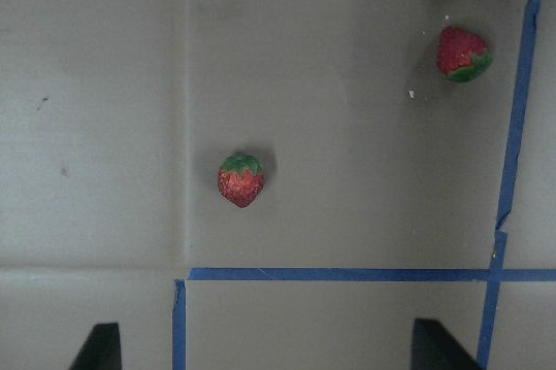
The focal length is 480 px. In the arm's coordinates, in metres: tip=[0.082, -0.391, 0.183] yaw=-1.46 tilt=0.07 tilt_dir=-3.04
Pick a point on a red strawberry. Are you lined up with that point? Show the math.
Red strawberry: pixel (240, 179)
Going straight down, the gripper lands at: (246, 206)
Error right in the image: about -0.004 m
Error up in the image: about 0.020 m
Image right, in the arm's axes = (cos(yaw), sin(yaw)) = (cos(-1.46), sin(-1.46)) = (0.111, -0.994)
Image up, in the arm's axes = (-sin(yaw), cos(yaw)) = (0.994, 0.111)
Move = error right * image right + error up * image up = -0.004 * (0.111, -0.994) + 0.020 * (0.994, 0.111) = (0.019, 0.006) m
Goal = tip + move = (0.082, -0.391) + (0.019, 0.006) = (0.101, -0.385) m
Distance to move = sqrt(0.019^2 + 0.006^2) = 0.01992 m
Lined up (within 0.02 m)? 0.01992 < 0.02, so yes
